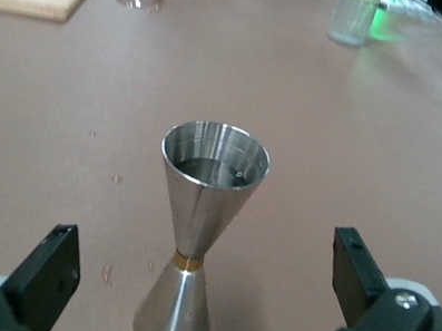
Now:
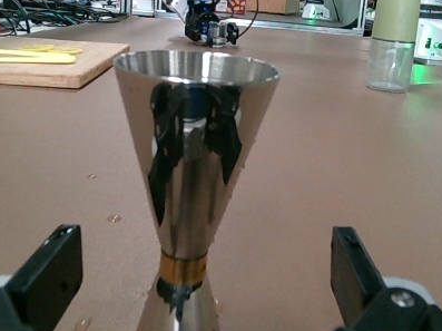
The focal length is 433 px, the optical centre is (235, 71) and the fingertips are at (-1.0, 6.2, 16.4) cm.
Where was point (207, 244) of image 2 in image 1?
[210, 245]
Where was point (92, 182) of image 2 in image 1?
[92, 140]
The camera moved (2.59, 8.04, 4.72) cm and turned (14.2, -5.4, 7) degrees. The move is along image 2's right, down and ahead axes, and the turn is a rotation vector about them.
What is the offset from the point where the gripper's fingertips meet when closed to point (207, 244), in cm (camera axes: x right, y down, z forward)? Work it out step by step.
Same point in image 1: (210, 245)
Lens distortion: small
Corrected for the turn = (210, 245) rotated by (-14.2, 5.4, -7) degrees = (282, 386)
Parallax in y = 386 - 244 = 142 px
Pixels from centre = 386 - 71 = 315 px
Depth = (focal length * move down - pixels from centre * move ahead) / parallax = (433 * 8.04 - 315 * 4.72) / 142 = (3481.32 - 1486.8) / 142 = 1994.52 / 142 = 14.0 cm
Right of the camera = (x - centre x) * depth / focal length = (207 - 235) * 14.0 / 433 = -0.9 cm
Down from the camera = (y - centre y) * depth / focal length = (244 - 71) * 14.0 / 433 = 5.6 cm
Offset = (right, down, depth) - fingertips = (-0.9, 5.6, 14.0) - (-1.0, 6.2, 16.4) = (0.1, -0.6, -2.4) cm
If I closed now, would that point be between the fingertips? yes
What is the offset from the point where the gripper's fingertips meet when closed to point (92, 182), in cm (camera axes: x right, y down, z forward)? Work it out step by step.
Same point in image 1: (92, 140)
Lens distortion: small
Corrected for the turn = (92, 140) rotated by (-14.2, 5.4, -7) degrees = (143, 269)
Parallax in y = 269 - 182 = 87 px
Pixels from centre = 269 - 71 = 198 px
Depth = (focal length * move down - pixels from centre * move ahead) / parallax = (433 * 8.04 - 198 * 4.72) / 87 = (3481.32 - 934.56) / 87 = 2546.76 / 87 = 29.3 cm
Right of the camera = (x - centre x) * depth / focal length = (92 - 235) * 29.3 / 433 = -9.7 cm
Down from the camera = (y - centre y) * depth / focal length = (182 - 71) * 29.3 / 433 = 7.5 cm
Offset = (right, down, depth) - fingertips = (-9.7, 7.5, 29.3) - (-1.0, 6.2, 16.4) = (-8.7, 1.3, 12.9) cm
If I closed now, would that point be between the fingertips? no
